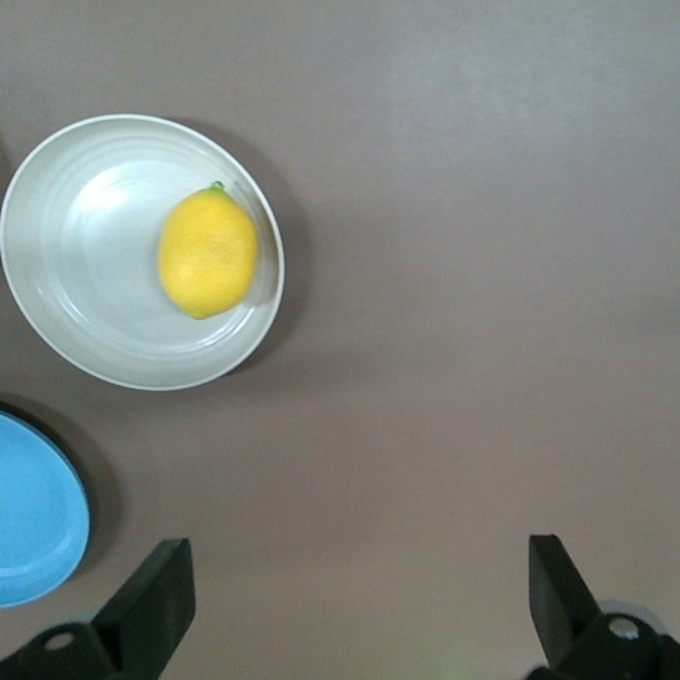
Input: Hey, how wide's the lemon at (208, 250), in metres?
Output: 0.072 metres
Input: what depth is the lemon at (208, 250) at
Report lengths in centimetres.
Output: 36.7 centimetres
